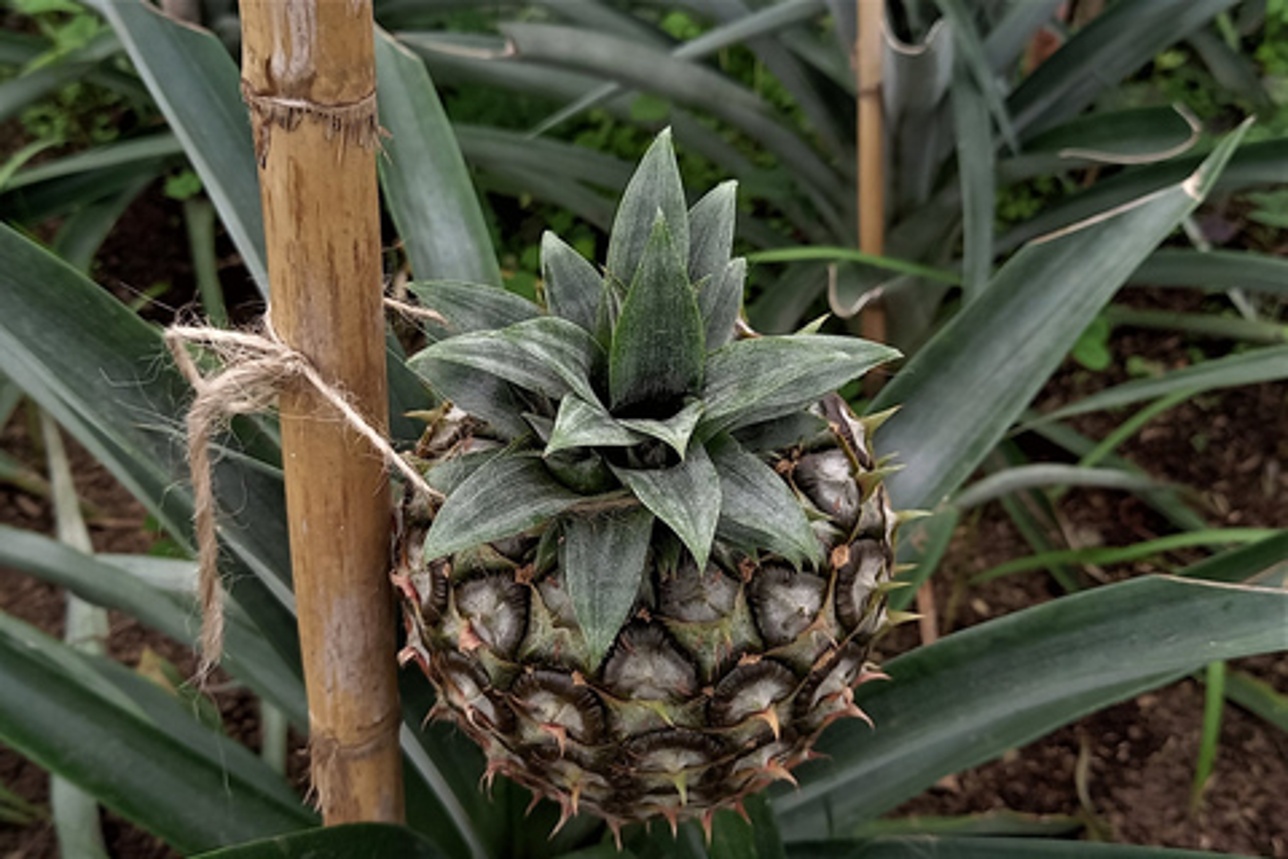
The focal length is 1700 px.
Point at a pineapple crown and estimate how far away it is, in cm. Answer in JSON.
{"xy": [629, 401], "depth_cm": 41.5}
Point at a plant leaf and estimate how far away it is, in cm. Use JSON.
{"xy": [1018, 339], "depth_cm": 54.2}
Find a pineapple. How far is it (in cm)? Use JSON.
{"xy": [642, 524], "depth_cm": 40.7}
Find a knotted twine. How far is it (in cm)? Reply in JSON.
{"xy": [253, 395], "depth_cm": 40.3}
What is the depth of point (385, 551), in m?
0.441
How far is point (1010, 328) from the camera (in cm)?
54.3
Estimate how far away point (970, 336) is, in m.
0.546
